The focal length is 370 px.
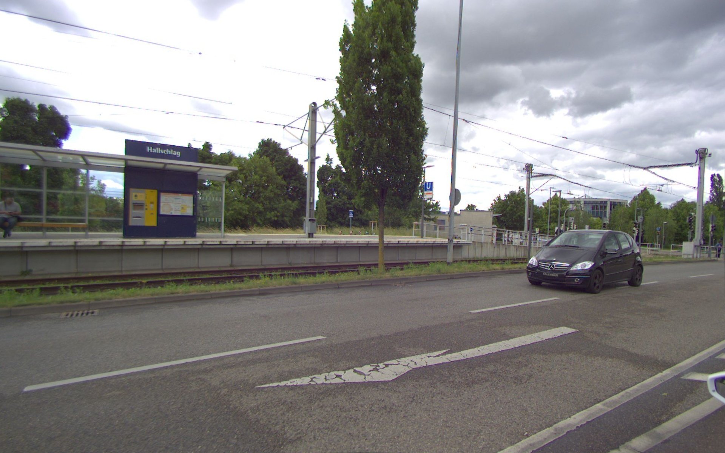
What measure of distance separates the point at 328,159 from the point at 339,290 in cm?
480

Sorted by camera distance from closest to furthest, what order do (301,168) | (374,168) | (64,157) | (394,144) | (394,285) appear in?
1. (394,285)
2. (394,144)
3. (374,168)
4. (64,157)
5. (301,168)

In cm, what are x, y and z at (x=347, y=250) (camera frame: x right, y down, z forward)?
(-85, 99, 1759)

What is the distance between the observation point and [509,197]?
1933 inches

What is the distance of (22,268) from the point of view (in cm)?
1120

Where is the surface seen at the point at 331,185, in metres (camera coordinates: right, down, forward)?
(-4.55, -5.59, 50.08)

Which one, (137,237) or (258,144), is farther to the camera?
(258,144)

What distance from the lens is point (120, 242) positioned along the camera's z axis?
39.5ft

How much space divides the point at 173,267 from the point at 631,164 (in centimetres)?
3380

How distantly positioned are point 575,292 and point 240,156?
34.6 metres

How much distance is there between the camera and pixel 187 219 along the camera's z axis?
15147 mm

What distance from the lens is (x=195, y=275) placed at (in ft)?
36.7

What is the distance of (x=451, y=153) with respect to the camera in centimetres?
1324

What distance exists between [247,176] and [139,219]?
72.3ft

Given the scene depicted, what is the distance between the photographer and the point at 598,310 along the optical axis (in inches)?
278

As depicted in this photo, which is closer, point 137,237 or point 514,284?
point 514,284

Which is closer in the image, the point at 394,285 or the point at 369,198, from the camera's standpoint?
the point at 394,285

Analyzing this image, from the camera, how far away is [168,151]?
14.7 m

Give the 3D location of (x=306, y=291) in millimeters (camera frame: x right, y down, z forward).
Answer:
(-1313, 1329, 8276)

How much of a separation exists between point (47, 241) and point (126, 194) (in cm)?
344

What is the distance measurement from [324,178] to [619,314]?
147 ft

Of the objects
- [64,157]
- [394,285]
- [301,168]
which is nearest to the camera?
[394,285]

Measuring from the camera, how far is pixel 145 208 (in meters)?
14.4
